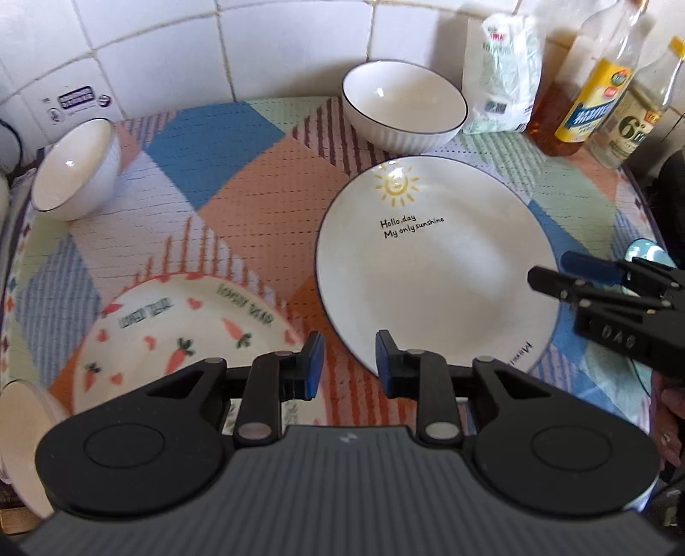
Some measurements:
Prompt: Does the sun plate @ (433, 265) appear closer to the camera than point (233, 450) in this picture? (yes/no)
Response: no

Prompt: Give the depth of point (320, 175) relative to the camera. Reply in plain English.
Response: The range from the camera to point (320, 175) is 29.0 cm.

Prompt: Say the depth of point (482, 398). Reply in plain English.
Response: Point (482, 398) has a depth from the camera of 7.9 cm.

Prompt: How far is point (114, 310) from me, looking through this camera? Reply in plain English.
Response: In this image, the depth of point (114, 310) is roughly 19.8 cm.

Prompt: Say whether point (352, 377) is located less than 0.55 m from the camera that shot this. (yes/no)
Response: yes

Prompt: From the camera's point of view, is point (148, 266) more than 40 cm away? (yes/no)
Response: no

